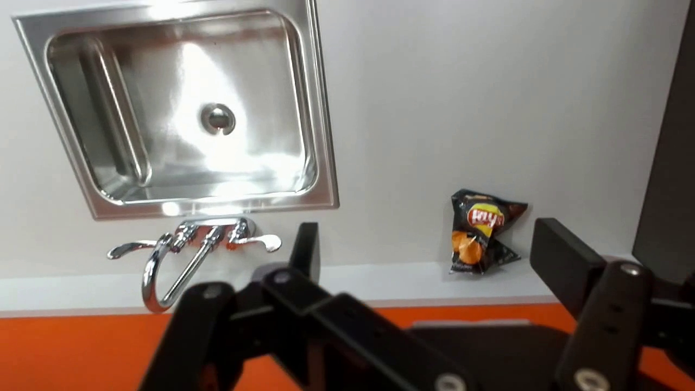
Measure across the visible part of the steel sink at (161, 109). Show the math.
Actual span ≈ 48.5 cm
Endpoints: (52, 117), (327, 99)
Span in the image = √((327 - 52)² + (117 - 99)²) = 276 px
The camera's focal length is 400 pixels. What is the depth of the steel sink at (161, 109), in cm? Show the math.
Depth = focal length × actual span / span in the image = 400 × 48.5 / 276 = 70.3 cm
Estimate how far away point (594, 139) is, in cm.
63.9
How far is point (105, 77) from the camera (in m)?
0.737
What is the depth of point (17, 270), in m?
0.835
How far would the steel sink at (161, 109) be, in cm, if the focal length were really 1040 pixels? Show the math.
Depth = focal length × actual span / span in the image = 1040 × 48.5 / 276 = 182.8 cm
